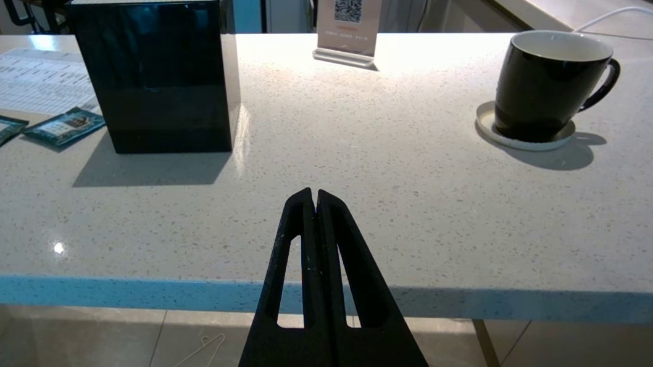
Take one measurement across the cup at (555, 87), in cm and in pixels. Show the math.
Real size ≈ 11.7 cm
Opposite edges: (545, 140), (567, 33)
Size in the image = sqrt((567 - 545)^2 + (140 - 33)^2) = 109 px
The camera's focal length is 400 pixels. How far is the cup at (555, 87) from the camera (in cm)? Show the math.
Depth = focal length * real size / size in the image = 400 * 11.7 / 109 = 42.9 cm
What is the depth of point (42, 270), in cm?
33.9
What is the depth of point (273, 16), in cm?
201.7
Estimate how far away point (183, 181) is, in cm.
42.1
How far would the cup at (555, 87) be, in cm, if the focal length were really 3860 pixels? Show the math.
Depth = focal length * real size / size in the image = 3860 * 11.7 / 109 = 414.3 cm
